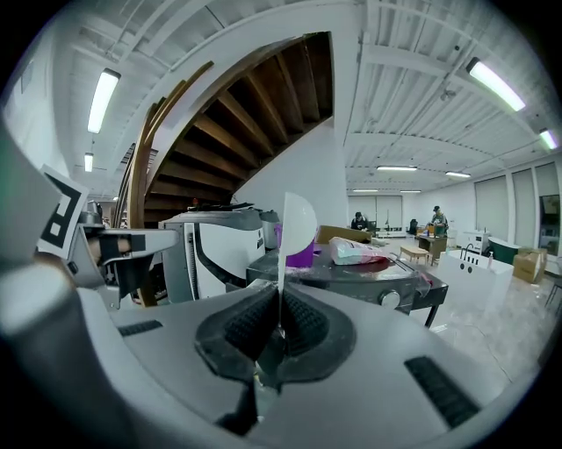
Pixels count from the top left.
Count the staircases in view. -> One
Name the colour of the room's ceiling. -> The ceiling is white.
depth of the point at (298, 224) -> 11 cm
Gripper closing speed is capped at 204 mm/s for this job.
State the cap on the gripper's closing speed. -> 204 mm/s
Tell me how far into the scene the point at (204, 106) sits, measured from the camera. -> 70 cm
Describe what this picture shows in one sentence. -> A wide-angle view from a gripper holding a thin white object with a rounded edge, in a large white room with a wooden staircase, a dark table and people in the background.
